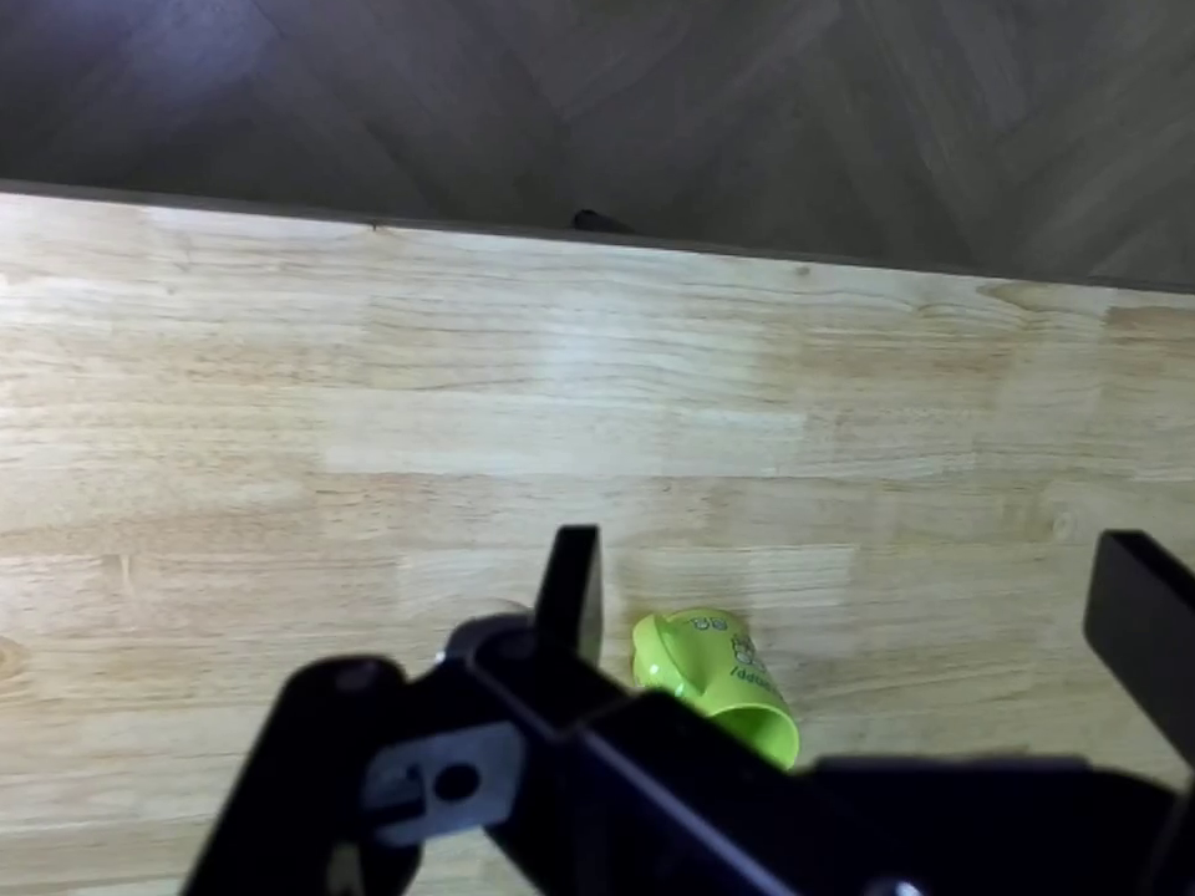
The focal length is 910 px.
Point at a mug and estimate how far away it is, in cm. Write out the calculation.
Location: (693, 661)
Opposite edges: (638, 622), (785, 707)
Apparent size = √((785 - 638)² + (707 - 622)²) = 170 px
Actual size ≈ 10.2 cm
Distance = focal length × actual size / apparent size = 910 × 10.2 / 170 = 54.6 cm
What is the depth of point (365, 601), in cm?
54.4
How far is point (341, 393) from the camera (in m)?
0.48
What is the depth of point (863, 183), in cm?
123.1
